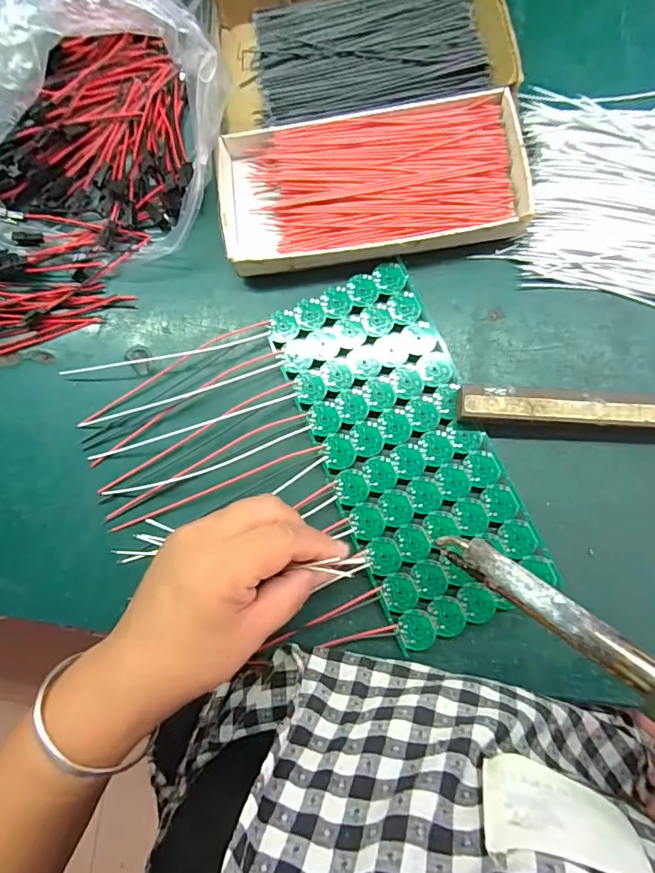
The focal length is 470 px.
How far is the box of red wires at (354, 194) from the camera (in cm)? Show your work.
Opposite edges: (219, 210), (528, 160)
Actual size ~ 19.9 cm
Apparent size = sqrt((528 - 219)**2 + (210 - 160)**2) = 313 px
Distance from the camera = focal length * actual size / apparent size = 470 * 19.9 / 313 = 29.9 cm
